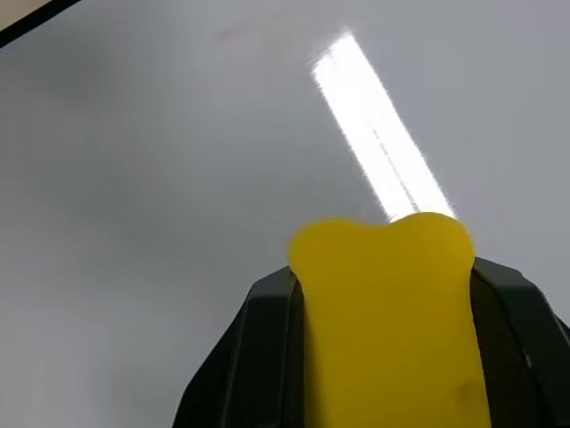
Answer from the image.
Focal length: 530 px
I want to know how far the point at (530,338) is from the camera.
6.7cm or so.
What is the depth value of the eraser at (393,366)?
About 8.2cm from the camera.
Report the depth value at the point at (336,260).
It's 9.1cm away.
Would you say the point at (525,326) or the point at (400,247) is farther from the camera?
The point at (400,247) is further away.
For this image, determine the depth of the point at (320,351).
About 8.5cm from the camera.
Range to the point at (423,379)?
It's 8.1cm away.
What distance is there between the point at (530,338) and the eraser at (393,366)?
My estimate is 2.3cm.
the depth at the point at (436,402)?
Its depth is about 7.9cm.
